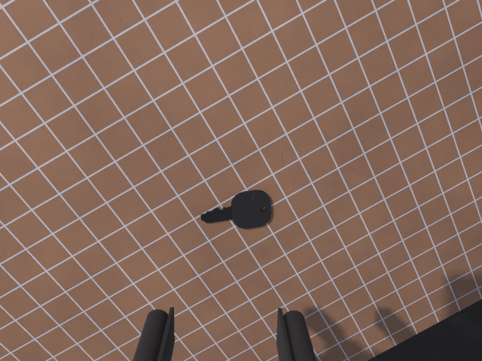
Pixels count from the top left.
**Question:** Left or right of the claw is the surface at x=379, y=110?
**Answer:** Right.

**Question:** distance gripper fingertips→the key near x=243, y=210? No need to be exact. Don't use digits.
**Answer:** Five inches.

**Question:** how much do we translate the arm in the plane perpendicular to the gripper's axis to target the surface at x=314, y=151
No need to be exact. Don't use digits.
**Answer:** Two inches right, one inch up.

**Question:** aim check on the surface at x=209, y=140, tolerance 1 inch
**Answer:** Nope.

